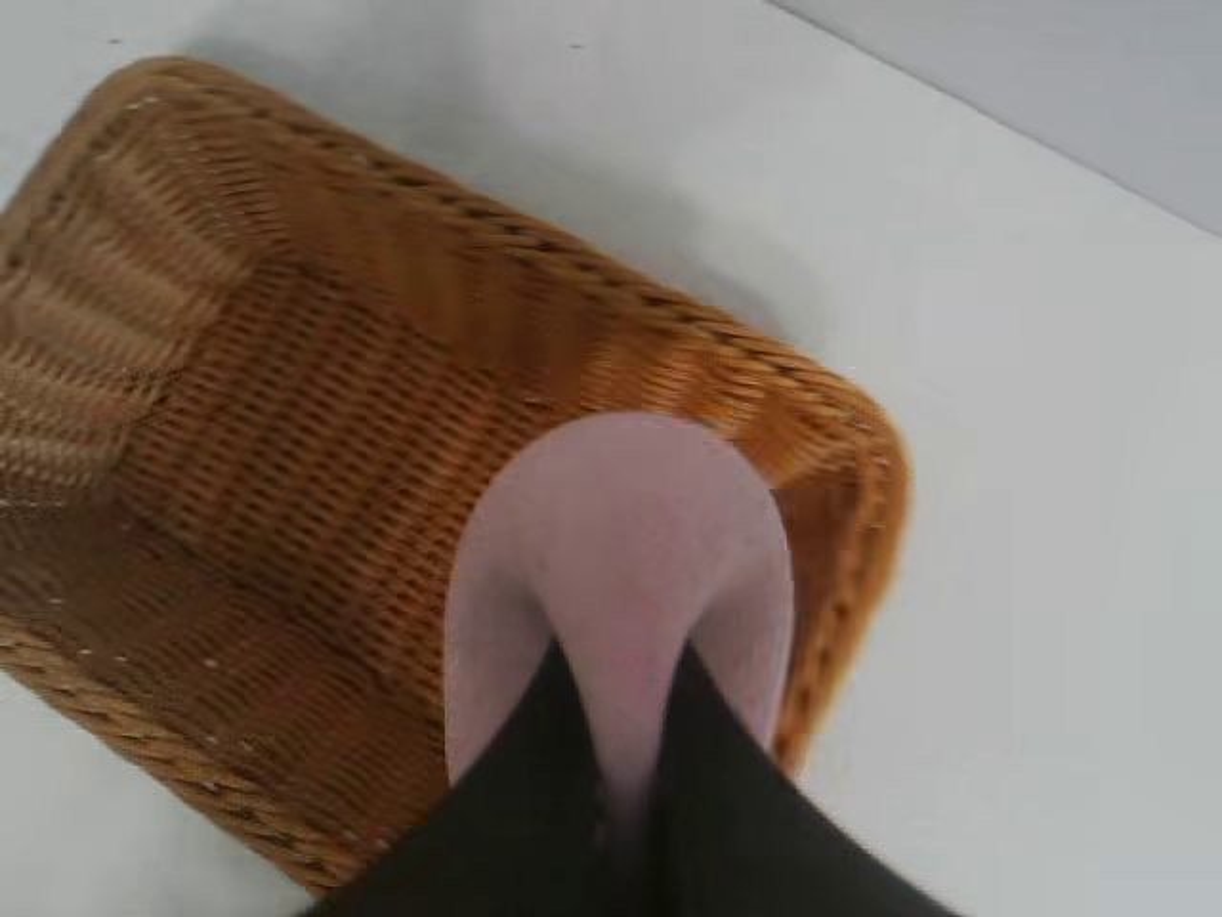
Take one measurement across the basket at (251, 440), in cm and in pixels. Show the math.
Real size ~ 18.5 cm
Opposite edges: (229, 831), (535, 219)
Size in the image = sqrt((535 - 229)**2 + (831 - 219)**2) = 684 px
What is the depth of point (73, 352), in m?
0.333
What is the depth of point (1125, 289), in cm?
35.3
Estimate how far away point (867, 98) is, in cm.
37.5
